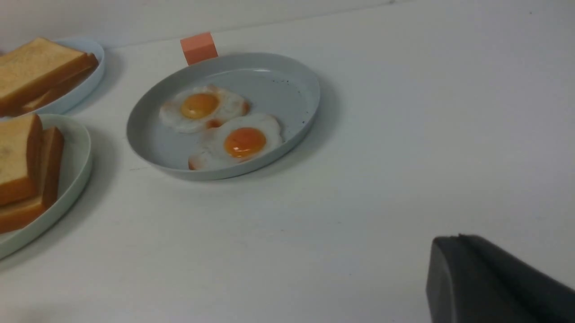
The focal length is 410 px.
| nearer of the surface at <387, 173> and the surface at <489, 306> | surface at <489, 306> |
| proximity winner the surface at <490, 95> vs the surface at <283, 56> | surface at <490, 95> |
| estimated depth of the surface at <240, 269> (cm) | 27.9 |
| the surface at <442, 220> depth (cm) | 28.2 |
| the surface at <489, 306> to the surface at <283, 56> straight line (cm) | 38.6 |
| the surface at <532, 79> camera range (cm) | 37.9 |
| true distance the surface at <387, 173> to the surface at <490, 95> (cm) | 13.5 |
